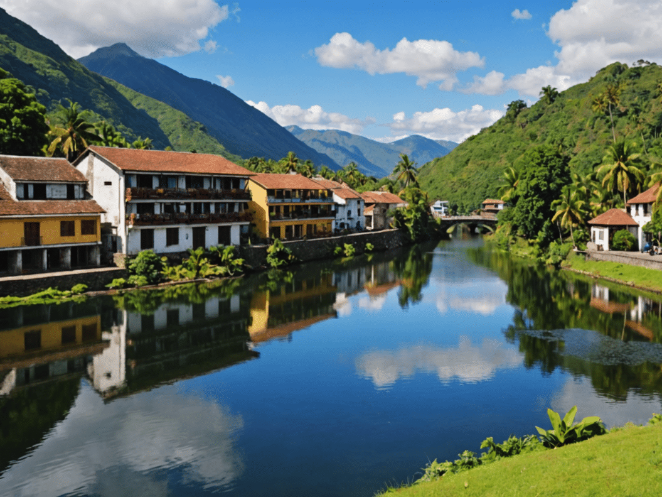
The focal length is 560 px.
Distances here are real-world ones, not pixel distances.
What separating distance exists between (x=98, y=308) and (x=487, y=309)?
3196cm

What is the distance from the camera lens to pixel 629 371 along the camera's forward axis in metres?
28.8

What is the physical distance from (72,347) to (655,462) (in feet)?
107

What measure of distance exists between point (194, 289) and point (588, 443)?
44194mm

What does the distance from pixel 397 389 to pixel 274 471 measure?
378 inches

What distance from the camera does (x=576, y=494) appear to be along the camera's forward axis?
13.4 meters

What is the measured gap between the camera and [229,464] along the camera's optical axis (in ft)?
67.4

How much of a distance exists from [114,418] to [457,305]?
32.2 m

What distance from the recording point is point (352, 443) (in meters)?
21.8

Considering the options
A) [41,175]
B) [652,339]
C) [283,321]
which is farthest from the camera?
[41,175]

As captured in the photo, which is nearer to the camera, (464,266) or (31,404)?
(31,404)

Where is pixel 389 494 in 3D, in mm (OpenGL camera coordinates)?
(1790, -7407, -16834)

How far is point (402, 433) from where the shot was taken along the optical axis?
883 inches

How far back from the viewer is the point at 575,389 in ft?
86.5

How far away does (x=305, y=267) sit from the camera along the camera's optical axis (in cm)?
7346

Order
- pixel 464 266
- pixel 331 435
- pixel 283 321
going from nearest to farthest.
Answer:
1. pixel 331 435
2. pixel 283 321
3. pixel 464 266

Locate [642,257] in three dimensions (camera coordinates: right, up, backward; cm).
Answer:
(3344, -101, -5781)

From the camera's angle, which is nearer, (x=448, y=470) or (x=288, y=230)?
(x=448, y=470)

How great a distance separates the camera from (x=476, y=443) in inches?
835

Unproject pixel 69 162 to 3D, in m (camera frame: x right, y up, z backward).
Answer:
(-27.56, 9.09, -61.59)

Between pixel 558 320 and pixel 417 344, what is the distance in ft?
42.8

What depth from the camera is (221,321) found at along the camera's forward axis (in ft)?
142

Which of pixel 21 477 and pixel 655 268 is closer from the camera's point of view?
pixel 21 477
